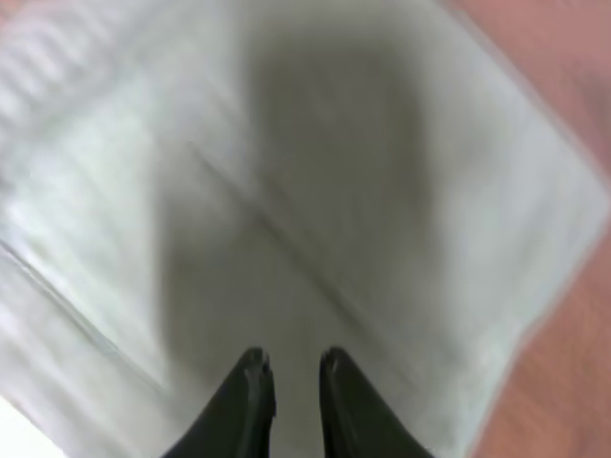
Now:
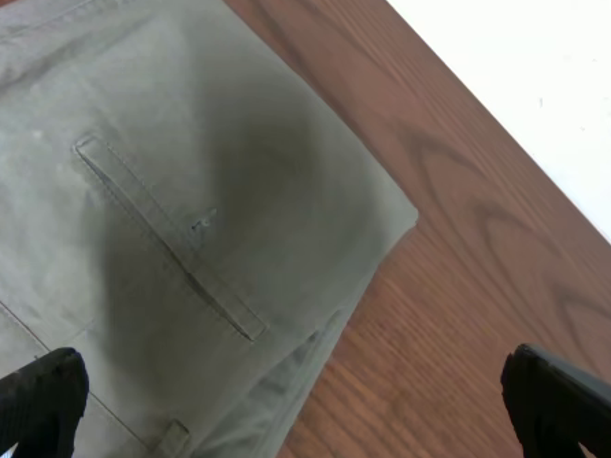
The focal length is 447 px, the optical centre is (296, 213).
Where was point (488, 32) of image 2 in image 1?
out of view
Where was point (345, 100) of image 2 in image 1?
[505, 37]
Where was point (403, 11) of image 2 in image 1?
out of view
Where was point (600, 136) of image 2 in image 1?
out of view
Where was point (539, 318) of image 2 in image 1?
out of view
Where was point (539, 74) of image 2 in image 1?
out of view
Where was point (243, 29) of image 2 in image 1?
out of view
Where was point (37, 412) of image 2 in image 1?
on the gripper
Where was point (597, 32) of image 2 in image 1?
out of view
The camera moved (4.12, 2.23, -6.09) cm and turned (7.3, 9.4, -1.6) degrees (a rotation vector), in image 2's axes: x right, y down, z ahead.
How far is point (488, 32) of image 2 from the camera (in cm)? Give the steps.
Match in image 1: out of view, so can't triangulate
Estimated depth ≈ 37.2 cm
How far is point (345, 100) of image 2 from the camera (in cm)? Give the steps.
Match in image 1: (505, 37)
Lens distortion: small
Without the rotation = (505, 37) rotated by (-7.3, -9.4, 1.6) degrees = (419, 112)
Shift in x = 419 - 345 = 74 px
Pixels from centre = 419 - 296 = 123 px
Depth = (focal length × move right - pixels from centre × move ahead) / shift = (447 × 4.12 - 123 × (-6.09)) / 74 = (1841.64 - (-749.07)) / 74 = 2590.71 / 74 = 35.0 cm
